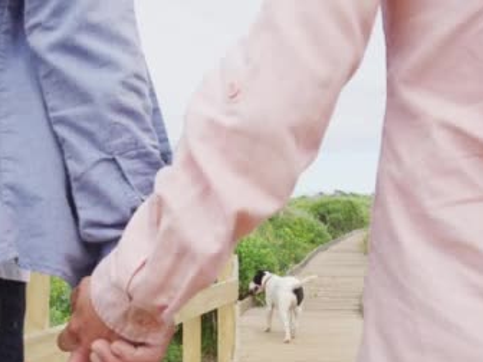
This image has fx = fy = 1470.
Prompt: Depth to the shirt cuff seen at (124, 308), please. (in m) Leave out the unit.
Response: 1.61

